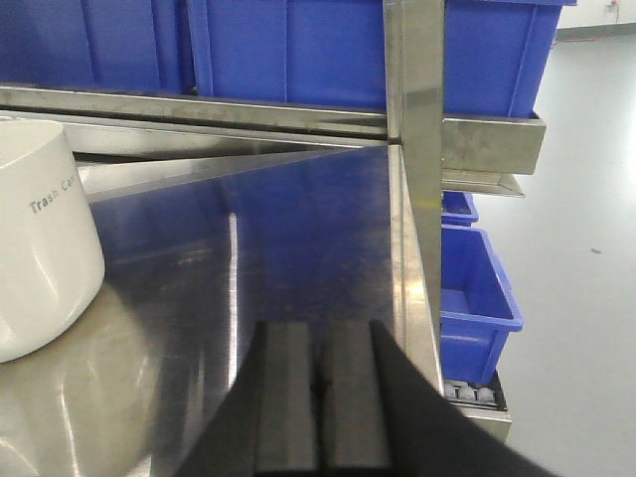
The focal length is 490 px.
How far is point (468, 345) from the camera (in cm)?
100.3
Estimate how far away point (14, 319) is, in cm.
28.5
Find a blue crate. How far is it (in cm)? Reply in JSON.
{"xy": [477, 288], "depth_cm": 118.0}
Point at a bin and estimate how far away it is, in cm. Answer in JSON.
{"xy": [39, 247], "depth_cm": 28.9}
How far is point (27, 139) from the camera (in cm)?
34.7
